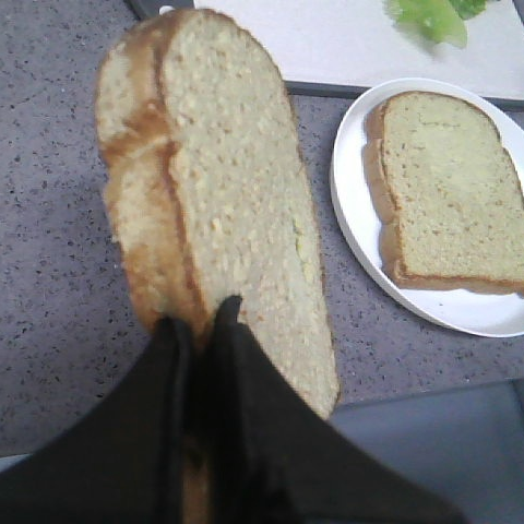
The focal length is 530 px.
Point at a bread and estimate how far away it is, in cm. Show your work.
Position in the image: (441, 175)
Edge pixels: (433, 92), (470, 289)
Span in pixels = sqrt((470 - 433)**2 + (289 - 92)**2) = 200 px
Actual span ~ 13.9 cm
Distance = focal length * actual span / span in pixels = 530 * 13.9 / 200 = 36.8 cm
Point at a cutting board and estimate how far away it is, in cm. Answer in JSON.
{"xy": [336, 48], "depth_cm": 38.8}
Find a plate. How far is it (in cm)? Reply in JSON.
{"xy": [485, 316], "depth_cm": 33.2}
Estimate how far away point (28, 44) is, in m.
0.318
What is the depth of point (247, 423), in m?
0.078
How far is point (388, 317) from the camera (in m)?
0.318
